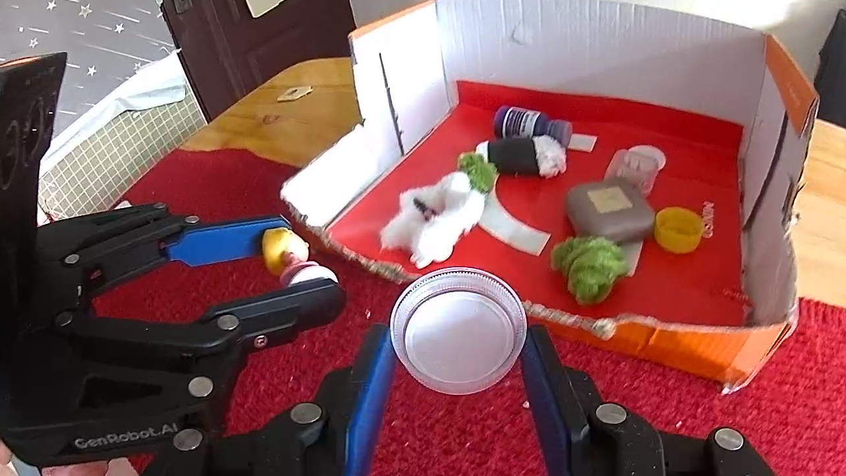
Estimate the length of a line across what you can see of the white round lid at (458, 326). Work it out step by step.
Actual size ~ 4.0 cm
Edge pixels: (458, 268), (458, 394)
Size in pixels = 394 - 268 = 126 px
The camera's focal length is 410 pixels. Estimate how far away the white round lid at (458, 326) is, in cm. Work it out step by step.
Distance from the camera = focal length * actual size / size in pixels = 410 * 4.0 / 126 = 13.0 cm
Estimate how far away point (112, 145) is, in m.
0.803
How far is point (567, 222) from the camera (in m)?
0.244
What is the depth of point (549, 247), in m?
0.231
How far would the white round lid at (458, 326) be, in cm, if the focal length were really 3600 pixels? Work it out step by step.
Distance from the camera = focal length * actual size / size in pixels = 3600 * 4.0 / 126 = 114.3 cm
